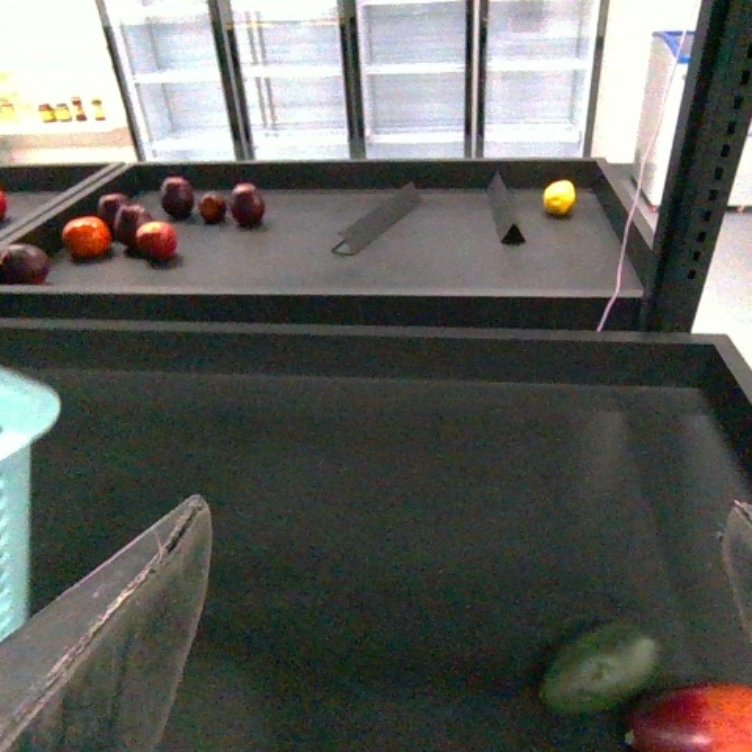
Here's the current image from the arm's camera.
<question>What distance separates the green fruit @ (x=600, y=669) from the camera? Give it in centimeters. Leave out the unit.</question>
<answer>45.5</answer>
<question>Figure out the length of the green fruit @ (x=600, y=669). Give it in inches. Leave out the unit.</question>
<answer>3.9</answer>
